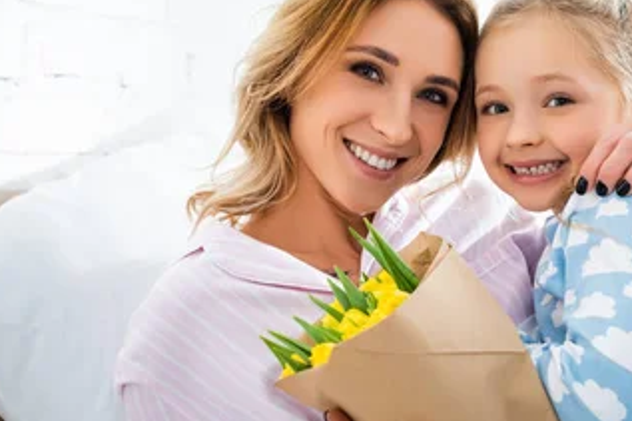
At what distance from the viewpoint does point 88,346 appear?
141cm

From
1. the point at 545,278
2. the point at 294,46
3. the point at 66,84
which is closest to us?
the point at 545,278

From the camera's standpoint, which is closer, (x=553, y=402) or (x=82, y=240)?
(x=553, y=402)

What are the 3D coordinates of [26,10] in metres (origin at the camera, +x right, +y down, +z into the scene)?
(-0.43, -0.30, 1.63)

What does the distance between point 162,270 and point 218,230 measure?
0.63 feet

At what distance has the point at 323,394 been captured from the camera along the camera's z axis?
0.94 m

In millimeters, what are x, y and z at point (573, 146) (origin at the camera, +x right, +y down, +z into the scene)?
(295, -73, 1203)

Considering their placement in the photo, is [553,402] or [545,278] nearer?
[553,402]

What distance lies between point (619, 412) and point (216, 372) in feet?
1.51

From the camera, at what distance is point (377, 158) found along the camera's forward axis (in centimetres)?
137

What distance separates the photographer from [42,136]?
1675mm

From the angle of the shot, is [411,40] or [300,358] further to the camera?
[411,40]

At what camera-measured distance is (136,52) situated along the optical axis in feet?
5.97

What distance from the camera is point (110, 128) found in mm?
1784

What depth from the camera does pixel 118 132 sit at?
5.90 feet

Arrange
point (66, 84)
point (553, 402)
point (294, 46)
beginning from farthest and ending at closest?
point (66, 84), point (294, 46), point (553, 402)

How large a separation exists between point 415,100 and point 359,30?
0.11m

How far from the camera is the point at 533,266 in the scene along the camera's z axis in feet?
4.50

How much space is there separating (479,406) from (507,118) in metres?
0.44

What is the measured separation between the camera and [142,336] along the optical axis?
123 cm

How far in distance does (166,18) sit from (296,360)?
3.40ft

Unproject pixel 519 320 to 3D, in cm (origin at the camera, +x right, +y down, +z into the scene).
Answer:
(25, 13, 128)

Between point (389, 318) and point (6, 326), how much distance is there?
703 millimetres
